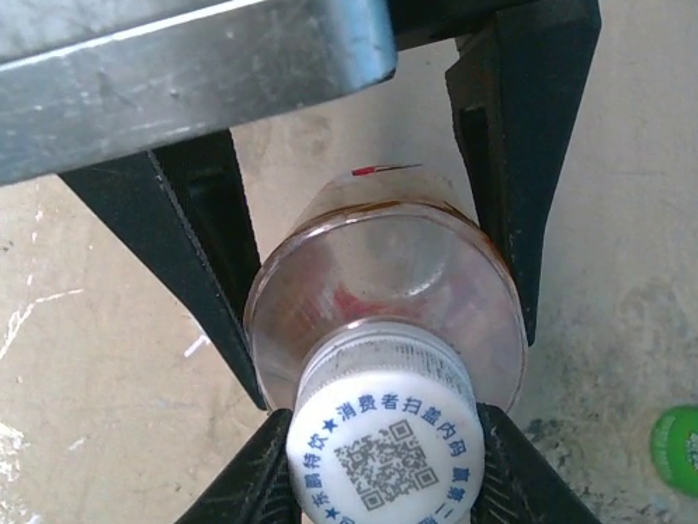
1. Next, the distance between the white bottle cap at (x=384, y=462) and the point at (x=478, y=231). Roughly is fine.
My estimate is 6 cm.
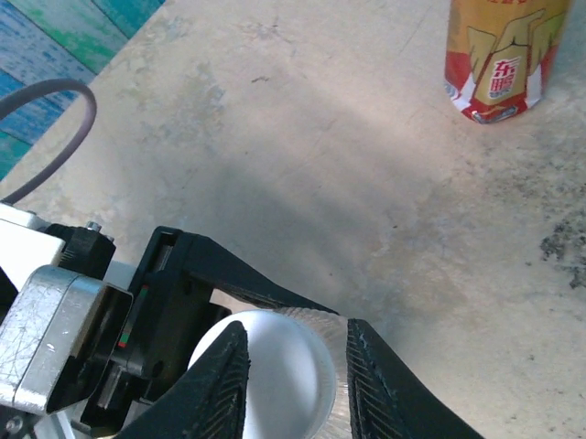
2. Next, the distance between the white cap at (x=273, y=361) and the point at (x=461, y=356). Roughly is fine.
My estimate is 20 cm.
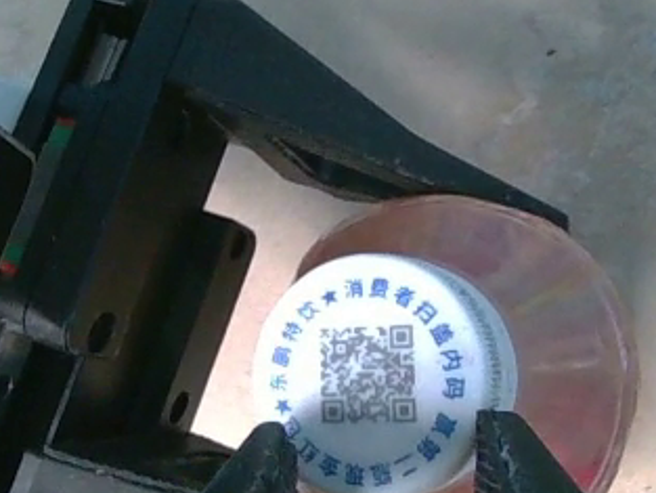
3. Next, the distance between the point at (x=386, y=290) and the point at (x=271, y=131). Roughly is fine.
My estimate is 6 cm.
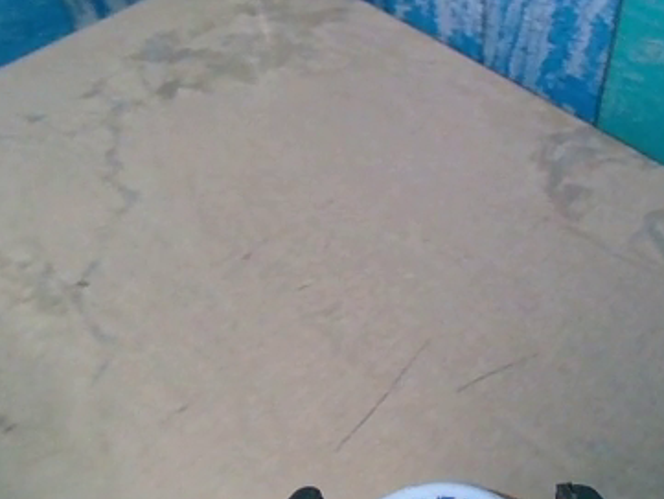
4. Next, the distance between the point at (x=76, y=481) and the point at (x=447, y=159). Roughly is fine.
My estimate is 24 cm.
